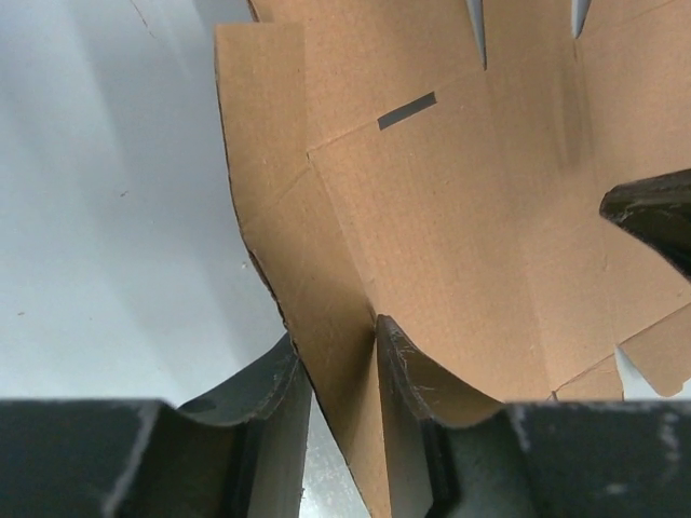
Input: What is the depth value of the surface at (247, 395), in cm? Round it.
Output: Close to 8 cm.
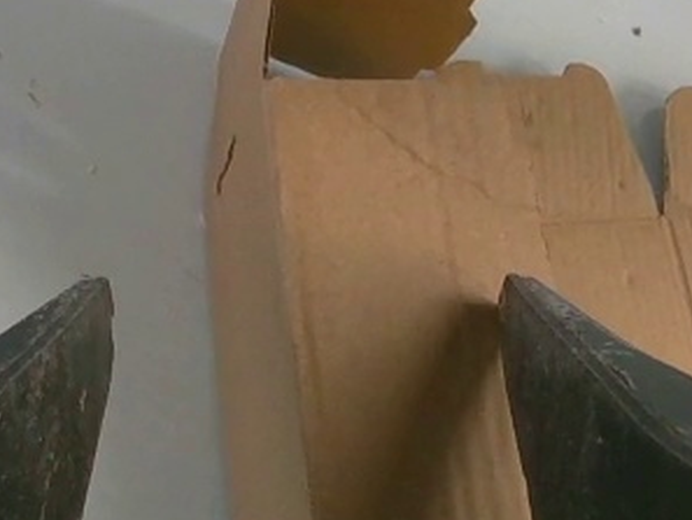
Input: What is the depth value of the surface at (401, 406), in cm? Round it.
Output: Close to 14 cm.
